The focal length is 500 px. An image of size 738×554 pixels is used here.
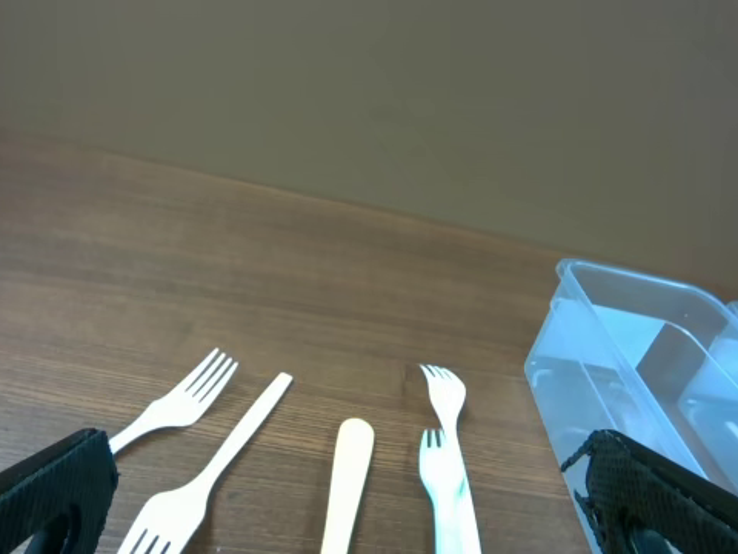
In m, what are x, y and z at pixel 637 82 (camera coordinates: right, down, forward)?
(0.286, -0.208, 0.539)

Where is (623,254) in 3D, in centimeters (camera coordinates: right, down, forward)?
(33.3, -2.9, 66.2)

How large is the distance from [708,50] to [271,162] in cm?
47.9

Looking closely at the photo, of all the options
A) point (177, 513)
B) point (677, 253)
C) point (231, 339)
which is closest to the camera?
point (177, 513)

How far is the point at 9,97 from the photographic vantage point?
530 mm

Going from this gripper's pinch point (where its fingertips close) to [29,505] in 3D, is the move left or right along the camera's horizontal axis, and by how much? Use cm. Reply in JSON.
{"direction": "left", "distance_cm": 4.5}

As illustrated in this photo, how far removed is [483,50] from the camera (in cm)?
52.0

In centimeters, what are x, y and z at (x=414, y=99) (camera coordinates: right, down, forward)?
(4.9, -19.4, 54.6)

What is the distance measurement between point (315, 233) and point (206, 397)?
256 mm

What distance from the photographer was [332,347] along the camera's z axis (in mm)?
383

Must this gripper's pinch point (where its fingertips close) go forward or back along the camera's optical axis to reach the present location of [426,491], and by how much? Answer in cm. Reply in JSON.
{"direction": "forward", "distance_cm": 20.1}

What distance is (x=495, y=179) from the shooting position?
0.600 metres

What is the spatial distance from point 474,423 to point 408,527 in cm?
10.1

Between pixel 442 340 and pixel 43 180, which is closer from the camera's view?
pixel 442 340

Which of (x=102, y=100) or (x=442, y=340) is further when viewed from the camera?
(x=102, y=100)

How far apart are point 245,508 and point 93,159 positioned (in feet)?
1.489

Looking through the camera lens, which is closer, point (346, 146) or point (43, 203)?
point (43, 203)

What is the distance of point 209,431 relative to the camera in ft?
0.953

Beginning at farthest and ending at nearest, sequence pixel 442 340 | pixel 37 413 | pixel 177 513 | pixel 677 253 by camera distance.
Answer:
pixel 677 253 → pixel 442 340 → pixel 37 413 → pixel 177 513

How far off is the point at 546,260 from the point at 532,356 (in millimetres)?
238

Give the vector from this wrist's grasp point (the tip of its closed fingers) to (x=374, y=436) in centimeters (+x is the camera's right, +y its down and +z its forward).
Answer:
(0.7, 6.8, 22.4)

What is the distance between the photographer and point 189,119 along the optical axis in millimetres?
551

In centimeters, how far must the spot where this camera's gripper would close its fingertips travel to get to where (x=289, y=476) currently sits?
20.5

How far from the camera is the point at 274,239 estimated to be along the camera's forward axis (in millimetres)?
496

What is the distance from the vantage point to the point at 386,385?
1.192 feet

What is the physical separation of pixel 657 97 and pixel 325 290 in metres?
0.422

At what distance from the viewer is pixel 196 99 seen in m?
0.540
